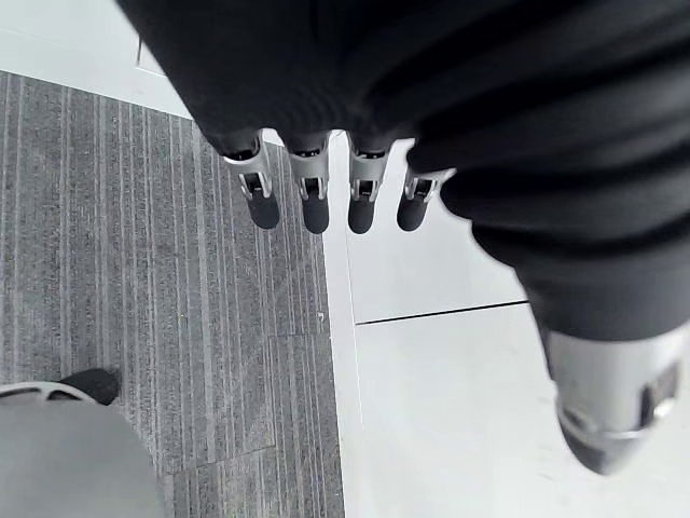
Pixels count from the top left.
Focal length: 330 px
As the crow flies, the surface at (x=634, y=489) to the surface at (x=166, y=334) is 0.698 meters.
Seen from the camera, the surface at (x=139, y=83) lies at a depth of 0.555 meters.
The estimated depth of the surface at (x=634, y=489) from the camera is 0.326 meters.
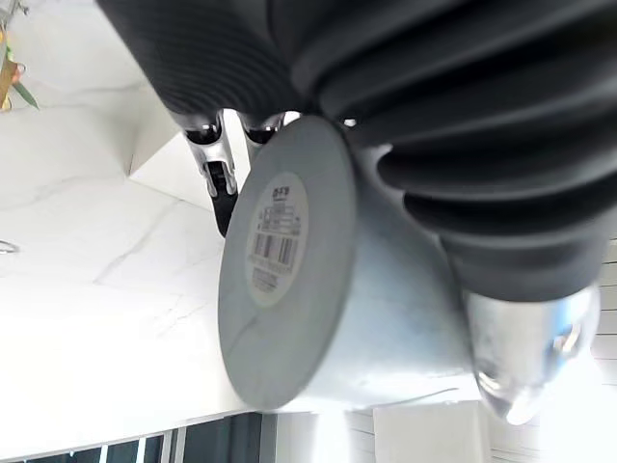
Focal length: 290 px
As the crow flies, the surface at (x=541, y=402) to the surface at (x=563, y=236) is 0.056 meters.
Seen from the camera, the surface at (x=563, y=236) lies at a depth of 0.053 meters.
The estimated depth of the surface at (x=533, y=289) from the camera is 0.063 meters.
